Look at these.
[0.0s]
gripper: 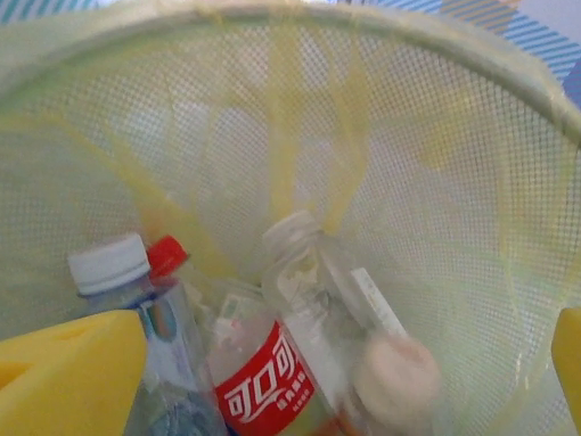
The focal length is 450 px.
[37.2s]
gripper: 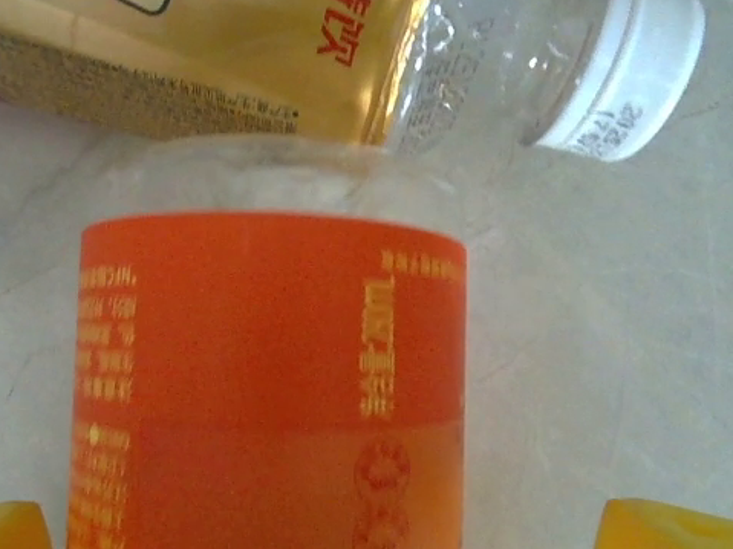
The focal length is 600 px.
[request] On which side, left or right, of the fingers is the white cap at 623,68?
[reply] right
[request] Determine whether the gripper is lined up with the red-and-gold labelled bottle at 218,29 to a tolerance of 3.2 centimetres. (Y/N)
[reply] N
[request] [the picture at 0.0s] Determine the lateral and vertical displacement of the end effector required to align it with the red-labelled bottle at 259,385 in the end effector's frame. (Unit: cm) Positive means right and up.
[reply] [-5, -15]
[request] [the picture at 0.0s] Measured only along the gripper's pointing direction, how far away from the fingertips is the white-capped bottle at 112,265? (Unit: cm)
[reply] 9
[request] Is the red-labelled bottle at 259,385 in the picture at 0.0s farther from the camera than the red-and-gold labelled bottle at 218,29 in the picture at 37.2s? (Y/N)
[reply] Y
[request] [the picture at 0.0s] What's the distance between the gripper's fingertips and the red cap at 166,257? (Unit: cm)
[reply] 19
